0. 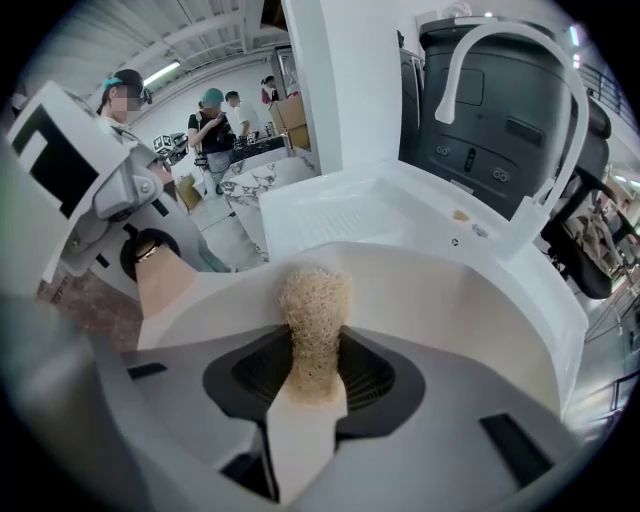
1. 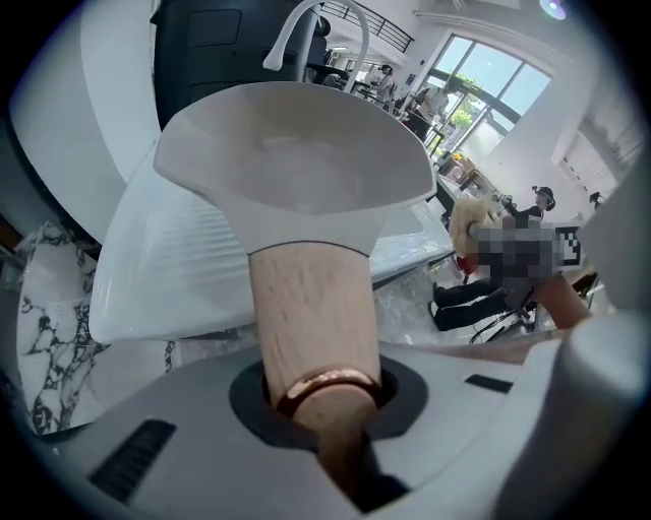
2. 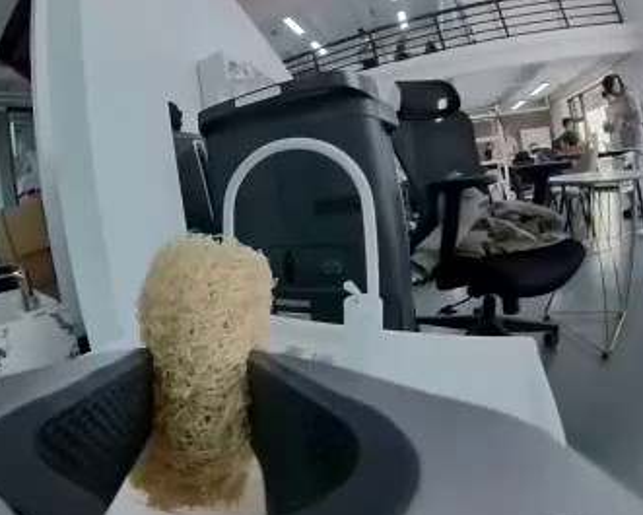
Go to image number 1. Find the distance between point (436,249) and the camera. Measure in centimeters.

31.0

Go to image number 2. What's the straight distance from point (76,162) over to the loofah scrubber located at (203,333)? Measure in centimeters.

62.2

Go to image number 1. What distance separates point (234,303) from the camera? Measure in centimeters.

15.1

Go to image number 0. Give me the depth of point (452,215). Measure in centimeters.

26.3

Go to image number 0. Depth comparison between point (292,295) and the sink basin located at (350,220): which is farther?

sink basin located at (350,220)

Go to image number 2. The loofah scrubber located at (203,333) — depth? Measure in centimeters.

9.4

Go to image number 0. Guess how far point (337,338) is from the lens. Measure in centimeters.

8.7

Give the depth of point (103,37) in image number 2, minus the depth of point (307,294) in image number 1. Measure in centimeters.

34.2

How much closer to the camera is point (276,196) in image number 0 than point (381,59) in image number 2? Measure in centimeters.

489.1

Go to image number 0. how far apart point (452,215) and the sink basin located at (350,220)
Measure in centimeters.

23.6

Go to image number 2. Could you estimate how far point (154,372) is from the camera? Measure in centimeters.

9.2

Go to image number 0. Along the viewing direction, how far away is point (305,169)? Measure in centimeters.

67.9

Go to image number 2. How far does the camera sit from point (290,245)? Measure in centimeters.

79.4

